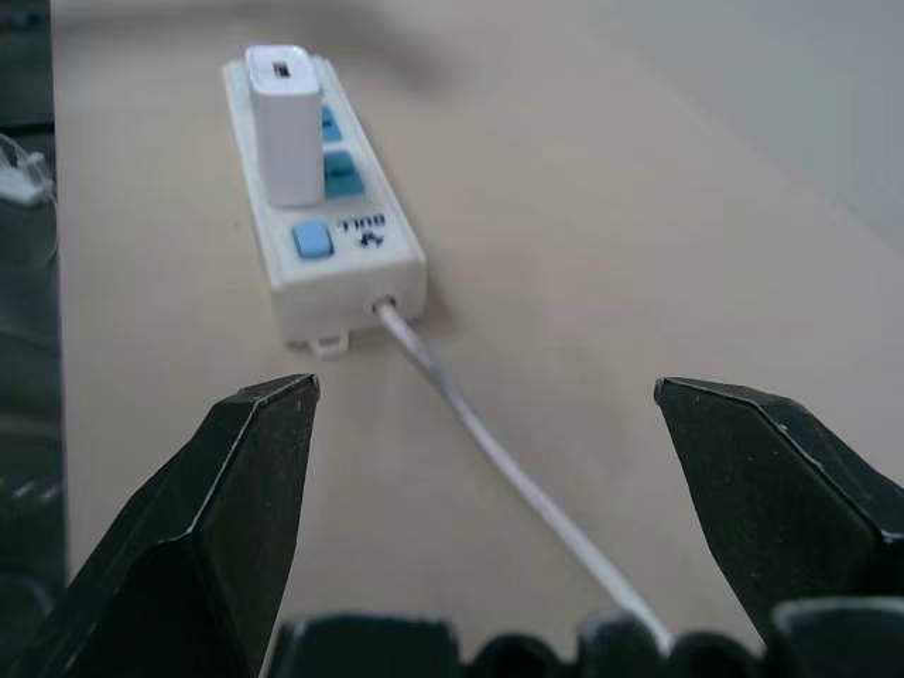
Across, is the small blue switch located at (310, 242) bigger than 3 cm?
nope
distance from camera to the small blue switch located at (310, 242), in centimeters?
approx. 21.2 cm
